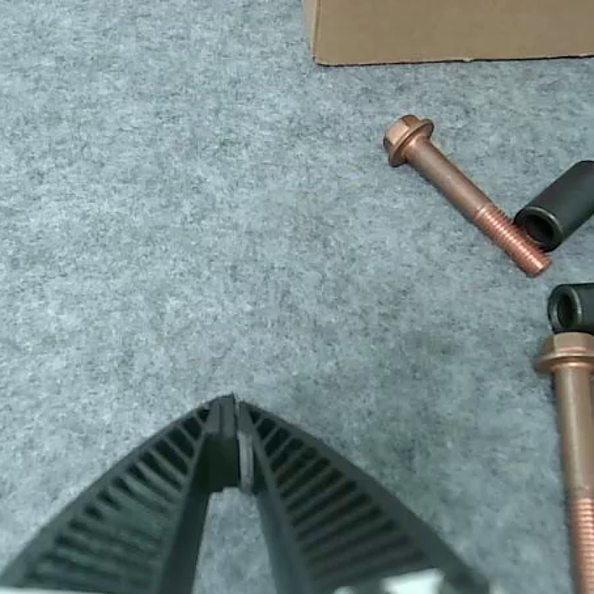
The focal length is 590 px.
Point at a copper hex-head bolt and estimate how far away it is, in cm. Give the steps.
Position in the image: (572, 356)
Edge pixels: (571, 332), (576, 589)
Size in the image = √((576 - 571)² + (589 - 332)²) = 257 px
True size ≈ 7.0 cm
Depth = focal length × true size / size in the image = 590 × 7.0 / 257 = 16.1 cm
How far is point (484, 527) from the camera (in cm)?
16.4
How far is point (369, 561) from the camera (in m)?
0.08
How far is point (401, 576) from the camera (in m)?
0.08
